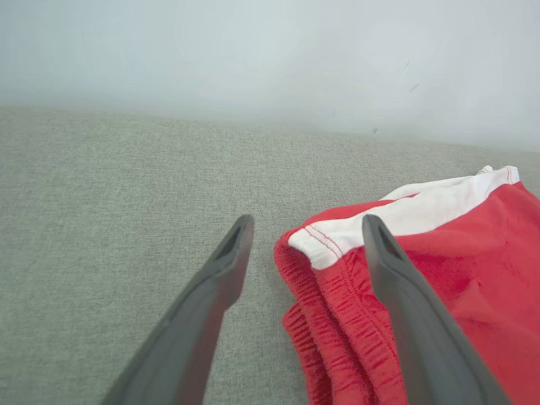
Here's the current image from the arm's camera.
the point at (58, 365) distance from viewpoint:
0.137 m.
distant one of the point at (348, 23), the point at (365, 176):
The point at (348, 23).
the point at (373, 135) depth estimate:
0.480 m.
camera depth of the point at (223, 148):
0.251 m.
d(the point at (373, 135), the point at (223, 148)):
0.333 m.
